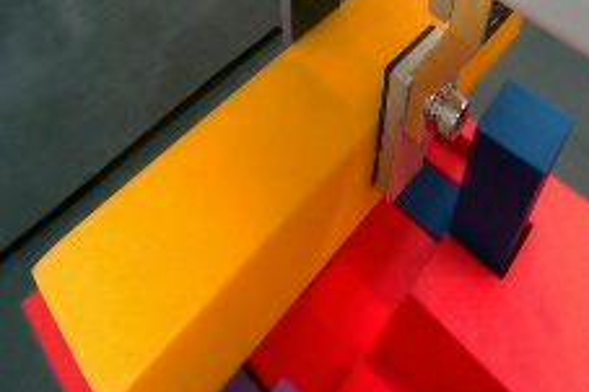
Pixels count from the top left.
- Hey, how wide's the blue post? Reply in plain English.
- The breadth of the blue post is about 3.0 cm.
